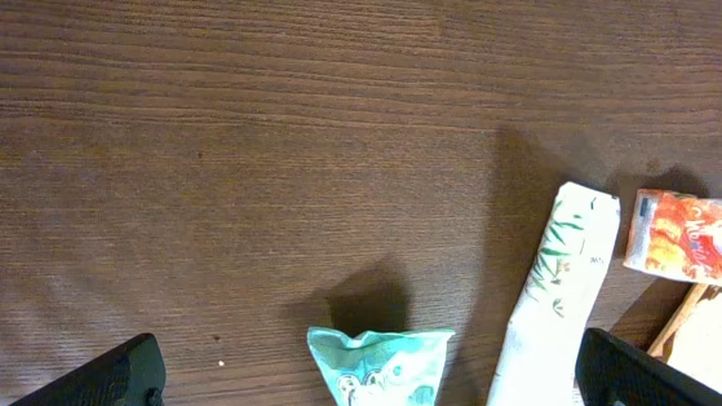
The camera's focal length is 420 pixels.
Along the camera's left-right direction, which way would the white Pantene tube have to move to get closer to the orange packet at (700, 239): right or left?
Right
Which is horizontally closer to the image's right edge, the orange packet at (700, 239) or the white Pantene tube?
The orange packet
